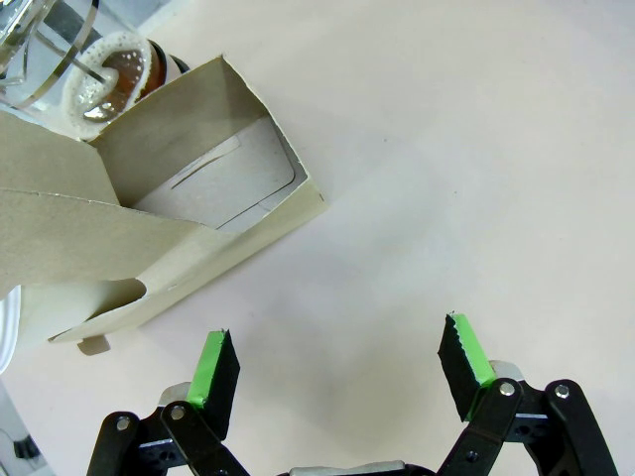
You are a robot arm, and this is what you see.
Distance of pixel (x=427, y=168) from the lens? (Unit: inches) approximately 9.5 inches
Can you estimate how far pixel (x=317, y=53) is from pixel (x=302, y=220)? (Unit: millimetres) approximately 138 millimetres
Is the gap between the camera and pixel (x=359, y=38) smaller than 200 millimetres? no
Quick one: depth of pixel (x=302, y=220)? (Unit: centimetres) approximately 24.2 centimetres
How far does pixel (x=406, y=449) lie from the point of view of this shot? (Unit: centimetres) approximately 22.6 centimetres
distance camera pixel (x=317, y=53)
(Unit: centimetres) approximately 25.9 centimetres
